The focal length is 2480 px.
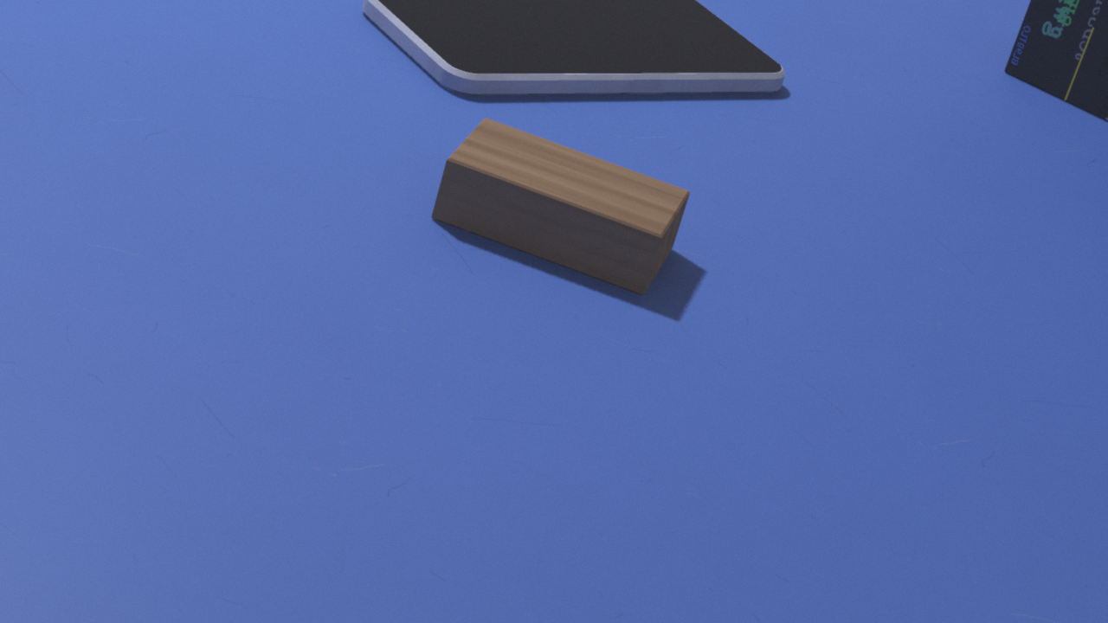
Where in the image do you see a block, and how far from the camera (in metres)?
(560,205), 0.726 metres

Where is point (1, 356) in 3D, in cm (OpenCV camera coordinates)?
(-13.6, 1.1, 60.9)

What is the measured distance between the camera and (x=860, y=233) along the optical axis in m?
0.814

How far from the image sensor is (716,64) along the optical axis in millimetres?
892

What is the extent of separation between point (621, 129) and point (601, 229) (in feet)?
0.390

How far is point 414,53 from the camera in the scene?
84.0 centimetres

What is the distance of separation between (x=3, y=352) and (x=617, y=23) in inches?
13.83

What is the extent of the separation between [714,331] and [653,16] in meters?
0.227

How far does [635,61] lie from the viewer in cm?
87.3

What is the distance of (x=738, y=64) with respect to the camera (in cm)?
89.8

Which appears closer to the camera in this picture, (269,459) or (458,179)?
(269,459)

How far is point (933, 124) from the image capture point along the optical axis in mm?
921

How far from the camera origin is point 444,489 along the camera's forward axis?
60.9 centimetres

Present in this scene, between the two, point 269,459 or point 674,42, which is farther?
point 674,42

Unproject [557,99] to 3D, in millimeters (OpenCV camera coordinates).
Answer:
(1, -73, 847)

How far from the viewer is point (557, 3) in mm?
905

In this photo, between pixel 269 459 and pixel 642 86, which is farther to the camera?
pixel 642 86

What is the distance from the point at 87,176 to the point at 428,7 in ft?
0.646
